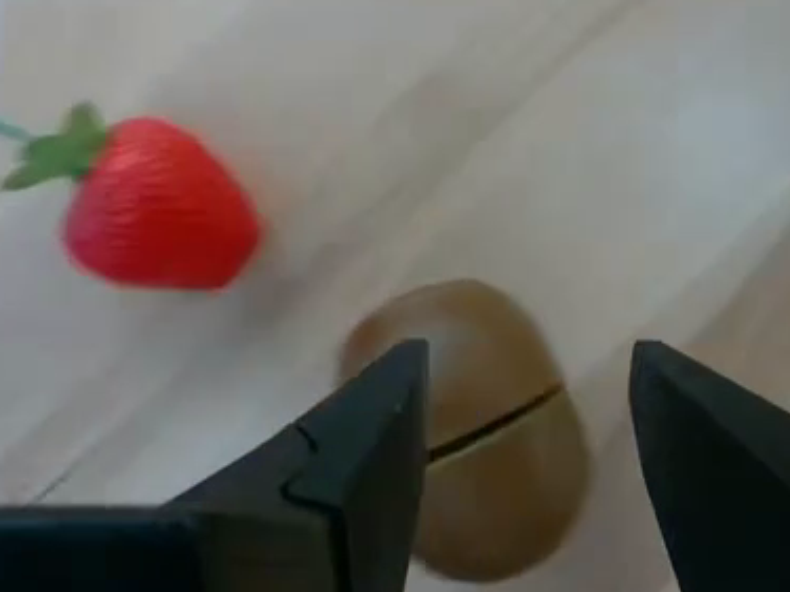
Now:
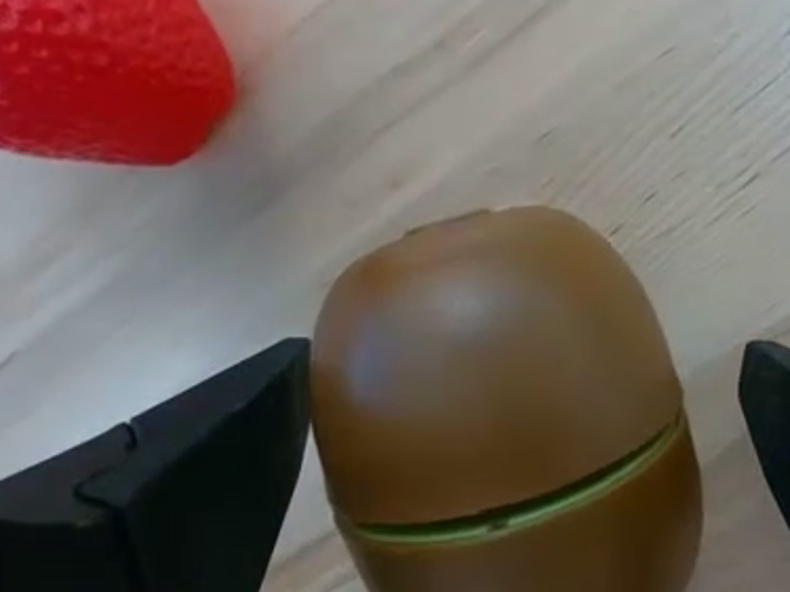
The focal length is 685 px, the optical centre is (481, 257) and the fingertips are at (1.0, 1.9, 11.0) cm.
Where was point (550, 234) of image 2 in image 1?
[471, 291]
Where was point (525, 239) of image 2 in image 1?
[457, 294]
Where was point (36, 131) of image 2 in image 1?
[151, 269]
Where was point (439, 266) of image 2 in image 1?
[410, 316]
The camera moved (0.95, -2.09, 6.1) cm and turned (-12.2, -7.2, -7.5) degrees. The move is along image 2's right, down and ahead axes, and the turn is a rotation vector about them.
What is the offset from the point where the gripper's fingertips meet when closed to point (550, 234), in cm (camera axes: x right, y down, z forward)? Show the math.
Same point in image 1: (471, 291)
Lens distortion: small
Without the rotation = (471, 291) rotated by (12.2, 7.2, 7.5) degrees = (563, 148)
Disparity in y = 148 - 234 = -86 px
Pixels from centre = 148 - 257 = -109 px
Depth = (focal length · move down - pixels from centre · move ahead) / disparity = (685 · (-2.09) - (-109) · 6.1) / (-86) = (-1431.65 - (-664.9)) / (-86) = -766.75 / (-86) = 8.9 cm
Right of the camera = (x - centre x) · depth / focal length = (550 - 481) · 8.9 / 685 = 0.9 cm
Down from the camera = (y - centre y) · depth / focal length = (234 - 257) · 8.9 / 685 = -0.3 cm
From the fingertips = (right, down, depth) - fingertips = (0.9, -0.3, 8.9) - (1.0, 1.9, 11.0) = (-0.1, -2.2, -2.1) cm
Between the fingers? no
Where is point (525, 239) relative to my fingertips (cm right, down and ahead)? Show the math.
Same point in image 1: (457, 294)
Lens distortion: small
Without the rotation = (457, 294) rotated by (12.2, 7.2, 7.5) degrees = (549, 149)
Disparity in y = 149 - 239 = -90 px
Pixels from centre = 149 - 257 = -108 px
Depth = (focal length · move down - pixels from centre · move ahead) / disparity = (685 · (-2.09) - (-108) · 6.1) / (-90) = (-1431.65 - (-658.8)) / (-90) = -772.85 / (-90) = 8.6 cm
Right of the camera = (x - centre x) · depth / focal length = (525 - 481) · 8.6 / 685 = 0.6 cm
Down from the camera = (y - centre y) · depth / focal length = (239 - 257) · 8.6 / 685 = -0.2 cm
From the fingertips = (right, down, depth) - fingertips = (0.6, -0.2, 8.6) - (1.0, 1.9, 11.0) = (-0.4, -2.1, -2.4) cm
Between the fingers? no
